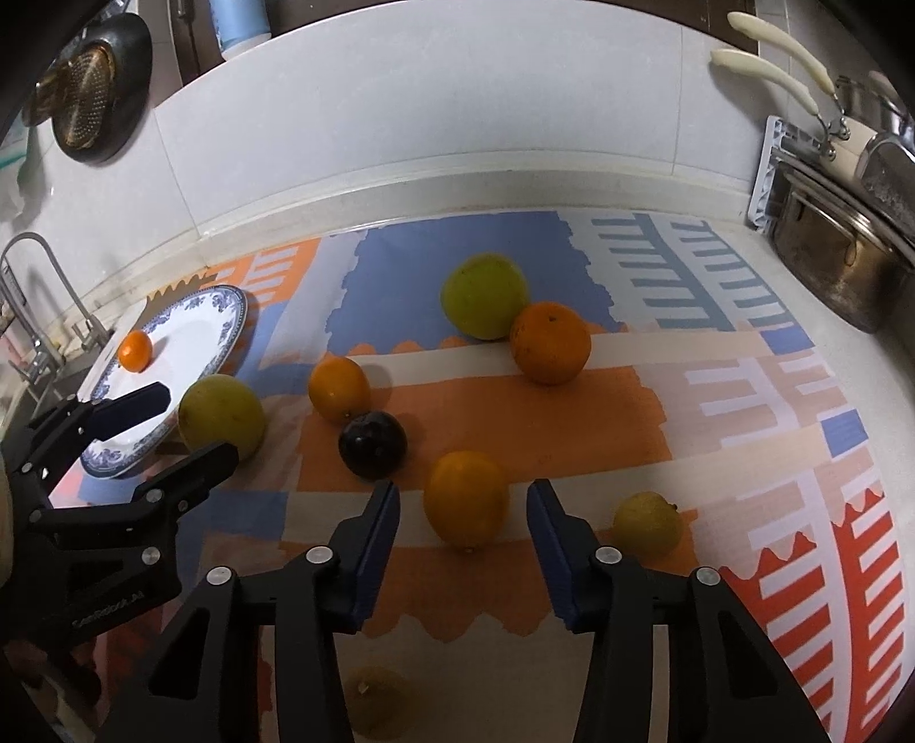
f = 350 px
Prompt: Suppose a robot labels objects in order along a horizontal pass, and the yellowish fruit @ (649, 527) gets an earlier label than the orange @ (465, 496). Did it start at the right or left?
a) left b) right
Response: b

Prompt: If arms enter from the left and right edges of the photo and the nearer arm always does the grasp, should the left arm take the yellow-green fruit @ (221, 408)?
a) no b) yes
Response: b

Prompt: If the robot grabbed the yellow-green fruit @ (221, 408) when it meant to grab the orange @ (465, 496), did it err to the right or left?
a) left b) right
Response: a

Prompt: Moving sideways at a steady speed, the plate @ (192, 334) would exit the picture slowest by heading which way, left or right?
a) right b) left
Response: a

